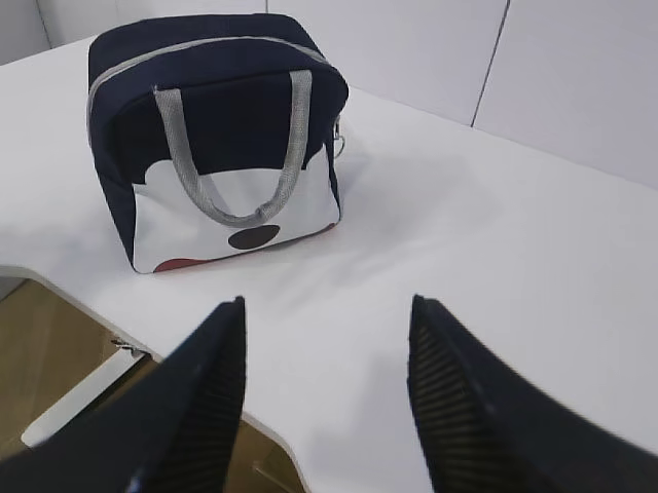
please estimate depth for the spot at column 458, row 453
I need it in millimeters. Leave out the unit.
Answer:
87
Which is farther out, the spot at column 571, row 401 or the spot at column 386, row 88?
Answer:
spot at column 386, row 88
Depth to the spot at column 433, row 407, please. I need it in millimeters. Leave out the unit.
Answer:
103
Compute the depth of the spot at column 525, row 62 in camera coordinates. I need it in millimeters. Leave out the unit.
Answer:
704
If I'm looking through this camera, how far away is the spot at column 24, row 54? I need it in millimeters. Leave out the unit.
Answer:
1282
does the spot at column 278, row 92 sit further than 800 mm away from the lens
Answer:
Nope.
